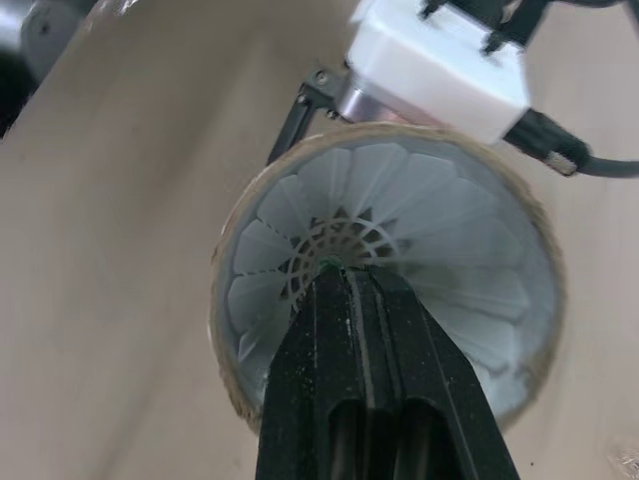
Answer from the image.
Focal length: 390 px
Input: Work out how far the shuttlecock at column 409, row 205 is from the camera's viewpoint. (in inches)
Output: 4.0
Input: The point at column 440, row 301 vs the point at column 349, row 331: is the first one nearer the camera? (Y/N)
Output: N.
Input: What's the camera's distance to the point at column 276, row 165, in inches?
Output: 3.4
Input: Less than 2 inches between the lens and the point at column 330, row 232? (Y/N)
Output: N.
